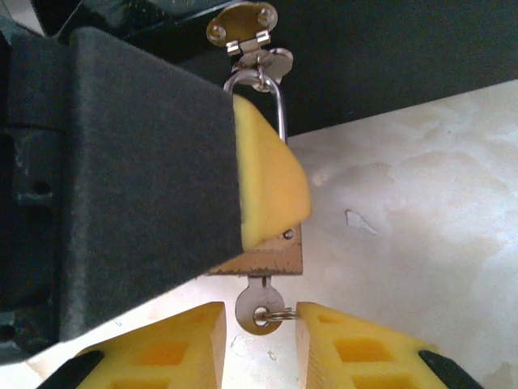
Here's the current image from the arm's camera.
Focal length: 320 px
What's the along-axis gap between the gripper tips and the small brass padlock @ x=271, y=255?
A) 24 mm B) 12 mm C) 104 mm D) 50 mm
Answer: B)
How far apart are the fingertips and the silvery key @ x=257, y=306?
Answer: 7 mm
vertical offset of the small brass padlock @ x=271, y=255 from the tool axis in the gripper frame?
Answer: 14 mm up
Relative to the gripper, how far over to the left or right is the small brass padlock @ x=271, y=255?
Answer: 3 mm to the right
